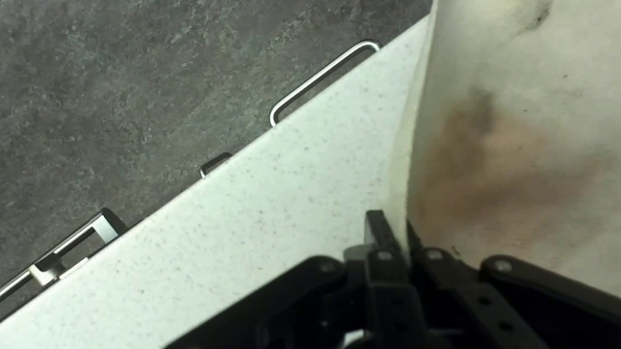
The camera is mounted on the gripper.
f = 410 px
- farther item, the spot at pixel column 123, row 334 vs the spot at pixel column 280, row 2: the spot at pixel column 280, row 2
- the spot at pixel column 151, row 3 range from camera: 1125 mm
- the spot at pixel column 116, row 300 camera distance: 286 mm
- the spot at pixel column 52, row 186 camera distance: 1340 mm
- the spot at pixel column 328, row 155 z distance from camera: 233 mm
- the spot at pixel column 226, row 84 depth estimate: 1156 mm
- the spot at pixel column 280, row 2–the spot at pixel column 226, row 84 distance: 262 mm
